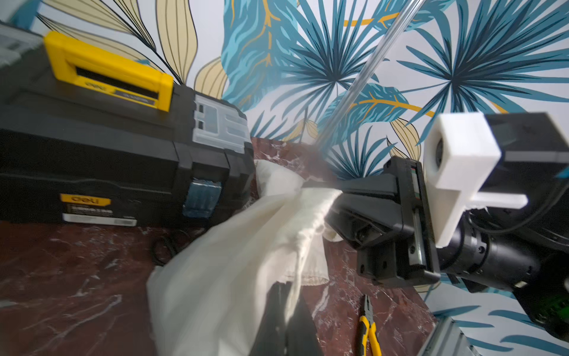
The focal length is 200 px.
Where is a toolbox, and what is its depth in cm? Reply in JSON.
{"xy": [121, 149], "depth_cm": 24.2}
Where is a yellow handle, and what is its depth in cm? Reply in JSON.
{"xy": [147, 89], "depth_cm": 28.9}
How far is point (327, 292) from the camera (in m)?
0.45
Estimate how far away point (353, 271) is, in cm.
53.9
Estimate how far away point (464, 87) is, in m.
0.57
